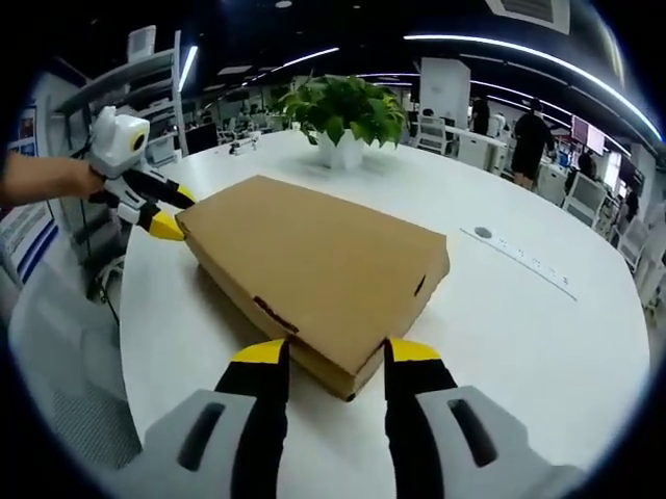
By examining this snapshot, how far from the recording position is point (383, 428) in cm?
13.0

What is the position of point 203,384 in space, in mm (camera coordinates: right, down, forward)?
(-127, 136, 154)

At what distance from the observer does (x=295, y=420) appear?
138 mm

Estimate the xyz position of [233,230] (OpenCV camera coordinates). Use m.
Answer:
(-0.099, -0.015, 0.200)

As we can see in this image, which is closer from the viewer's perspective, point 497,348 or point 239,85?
point 497,348

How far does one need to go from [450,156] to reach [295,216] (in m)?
3.31

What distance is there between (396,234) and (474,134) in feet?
10.72

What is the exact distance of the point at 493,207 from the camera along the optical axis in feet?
1.47

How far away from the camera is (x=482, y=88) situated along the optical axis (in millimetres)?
3589

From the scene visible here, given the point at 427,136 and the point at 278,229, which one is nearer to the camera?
the point at 278,229

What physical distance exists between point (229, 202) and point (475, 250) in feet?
1.24

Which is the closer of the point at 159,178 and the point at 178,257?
the point at 159,178

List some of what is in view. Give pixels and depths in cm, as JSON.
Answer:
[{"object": "potted green plant", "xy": [348, 109], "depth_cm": 49.3}, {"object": "box", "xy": [312, 259], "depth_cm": 16.1}, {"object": "socket strip", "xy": [521, 259], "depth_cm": 28.7}]

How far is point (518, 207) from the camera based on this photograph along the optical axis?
1.511ft

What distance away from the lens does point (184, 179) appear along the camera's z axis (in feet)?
2.34

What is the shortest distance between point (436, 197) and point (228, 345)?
0.51m

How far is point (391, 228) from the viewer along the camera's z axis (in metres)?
0.19

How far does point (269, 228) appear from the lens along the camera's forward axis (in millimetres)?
198
